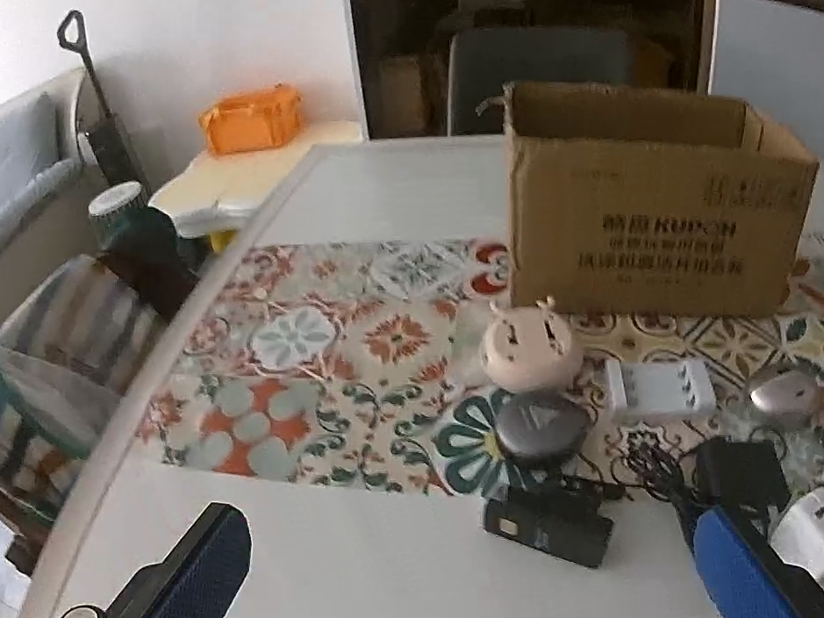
Operator: The cardboard box at (641, 199) is how far from the camera? Roughly is fine.
Robot: 0.35 meters.
Operator: For a 0.16 meters opening, is the pink round gadget narrow enough?
Robot: Yes.
Operator: What's the camera's distance to the pink round gadget? Roughly is fine.
Robot: 0.37 meters.
